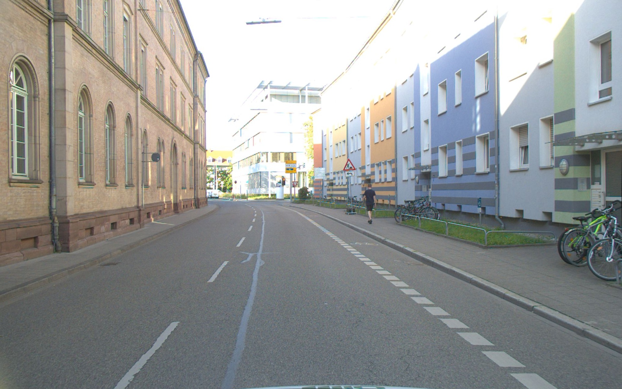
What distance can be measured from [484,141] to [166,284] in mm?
14162

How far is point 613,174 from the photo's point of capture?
12.4 metres

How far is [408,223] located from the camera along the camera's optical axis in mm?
21126

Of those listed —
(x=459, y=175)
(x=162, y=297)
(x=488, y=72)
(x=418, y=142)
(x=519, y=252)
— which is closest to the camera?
(x=162, y=297)

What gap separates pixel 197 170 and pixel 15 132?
37275 mm

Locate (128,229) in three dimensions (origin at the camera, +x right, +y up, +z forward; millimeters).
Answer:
(-7293, -1397, 20285)

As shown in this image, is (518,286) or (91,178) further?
(91,178)

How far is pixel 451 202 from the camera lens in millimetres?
22779

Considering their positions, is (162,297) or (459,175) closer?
(162,297)

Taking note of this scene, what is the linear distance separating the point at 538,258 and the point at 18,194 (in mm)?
11792

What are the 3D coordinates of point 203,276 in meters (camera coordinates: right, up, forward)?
(-2.20, -1.57, 10.20)

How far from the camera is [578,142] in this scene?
12647 millimetres

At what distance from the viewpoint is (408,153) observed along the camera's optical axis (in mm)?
30065

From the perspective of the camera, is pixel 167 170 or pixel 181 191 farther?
pixel 181 191

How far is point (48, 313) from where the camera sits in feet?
24.2

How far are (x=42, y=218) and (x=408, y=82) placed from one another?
21.9 m

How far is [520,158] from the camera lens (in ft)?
53.9

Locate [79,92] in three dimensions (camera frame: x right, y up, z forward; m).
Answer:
(-6.83, 2.72, 15.07)

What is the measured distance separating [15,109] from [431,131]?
18522 millimetres

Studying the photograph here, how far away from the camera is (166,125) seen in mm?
33130

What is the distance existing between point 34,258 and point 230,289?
6435 mm

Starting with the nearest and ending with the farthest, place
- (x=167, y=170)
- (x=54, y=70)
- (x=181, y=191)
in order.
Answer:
(x=54, y=70) < (x=167, y=170) < (x=181, y=191)

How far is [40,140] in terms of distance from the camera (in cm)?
1311
